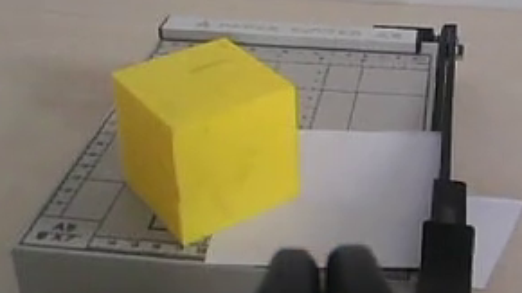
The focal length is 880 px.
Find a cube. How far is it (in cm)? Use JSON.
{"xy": [207, 119], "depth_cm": 36.8}
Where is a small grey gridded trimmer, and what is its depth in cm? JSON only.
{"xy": [96, 247], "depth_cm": 39.1}
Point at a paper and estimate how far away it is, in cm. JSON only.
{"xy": [368, 182], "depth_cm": 42.8}
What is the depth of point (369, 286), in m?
0.10
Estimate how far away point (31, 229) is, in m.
0.40
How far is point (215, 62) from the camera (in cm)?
41.1
